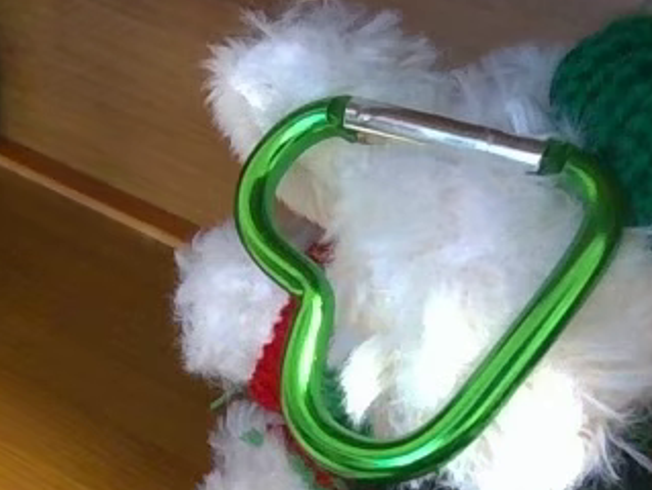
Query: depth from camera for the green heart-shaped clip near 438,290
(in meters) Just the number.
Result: 0.081
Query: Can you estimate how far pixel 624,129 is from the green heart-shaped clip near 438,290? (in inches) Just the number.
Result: 1.1
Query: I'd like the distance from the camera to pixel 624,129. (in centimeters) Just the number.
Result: 8.5
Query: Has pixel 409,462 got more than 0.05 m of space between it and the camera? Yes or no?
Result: yes
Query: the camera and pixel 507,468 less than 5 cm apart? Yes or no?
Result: no
